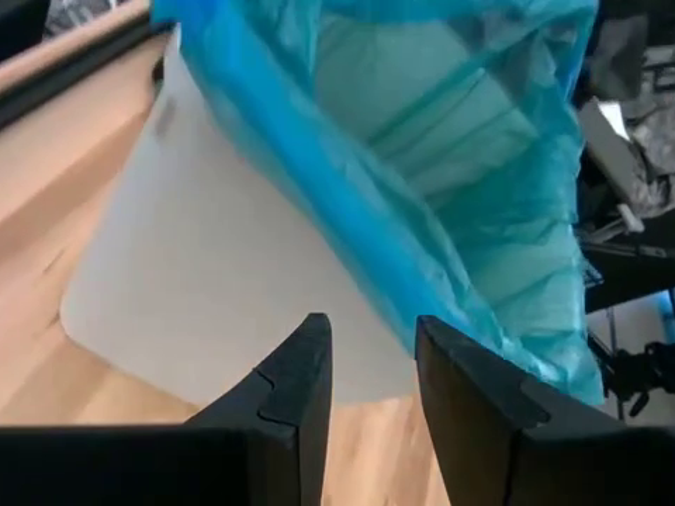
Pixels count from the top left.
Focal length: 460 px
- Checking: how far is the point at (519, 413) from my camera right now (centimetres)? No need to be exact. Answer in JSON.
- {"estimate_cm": 6}
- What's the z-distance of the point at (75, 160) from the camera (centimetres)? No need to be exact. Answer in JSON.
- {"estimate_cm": 40}
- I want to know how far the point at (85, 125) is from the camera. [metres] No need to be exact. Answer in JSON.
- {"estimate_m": 0.41}
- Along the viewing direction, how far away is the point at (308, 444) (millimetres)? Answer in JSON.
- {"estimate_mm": 68}
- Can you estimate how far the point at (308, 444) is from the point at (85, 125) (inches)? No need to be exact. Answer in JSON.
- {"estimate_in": 17}
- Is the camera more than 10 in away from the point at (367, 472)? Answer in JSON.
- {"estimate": true}
